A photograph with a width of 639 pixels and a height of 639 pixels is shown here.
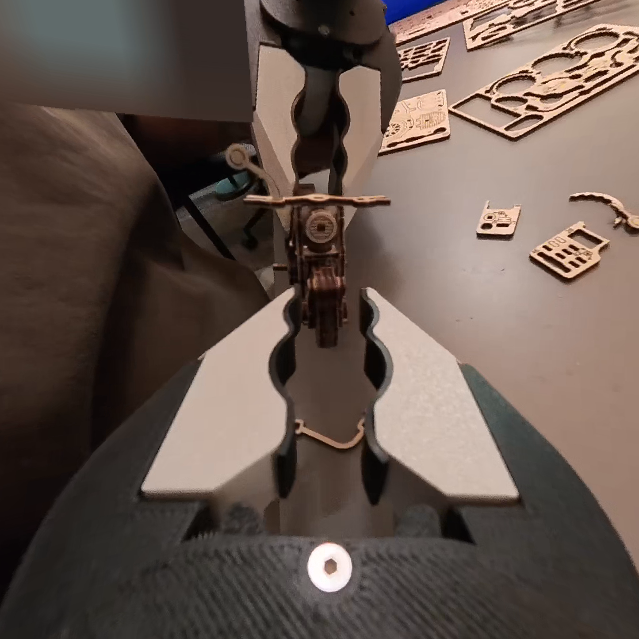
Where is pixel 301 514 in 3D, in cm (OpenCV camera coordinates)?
(-0.8, 9.1, 16.5)

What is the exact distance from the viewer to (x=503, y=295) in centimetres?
19.7

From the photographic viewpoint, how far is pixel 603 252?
0.190 m

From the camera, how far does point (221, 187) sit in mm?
1987

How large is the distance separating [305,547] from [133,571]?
1.02 inches

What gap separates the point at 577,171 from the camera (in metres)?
0.232

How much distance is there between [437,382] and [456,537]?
0.033 meters

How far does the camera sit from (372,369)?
0.360ft

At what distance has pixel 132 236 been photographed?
0.799ft

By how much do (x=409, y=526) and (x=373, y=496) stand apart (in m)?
0.102

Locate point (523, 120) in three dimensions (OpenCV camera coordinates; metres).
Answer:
(0.167, -0.162, 0.284)

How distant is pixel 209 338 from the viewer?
0.809ft

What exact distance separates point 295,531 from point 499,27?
20.46 inches

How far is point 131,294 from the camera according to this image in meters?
0.230

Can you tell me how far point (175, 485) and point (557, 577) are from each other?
0.063 m

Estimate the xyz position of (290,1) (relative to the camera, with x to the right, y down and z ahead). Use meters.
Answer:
(-0.015, -0.172, 0.194)

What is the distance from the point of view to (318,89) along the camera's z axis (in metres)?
0.218

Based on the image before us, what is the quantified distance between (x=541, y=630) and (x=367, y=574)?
0.022 metres
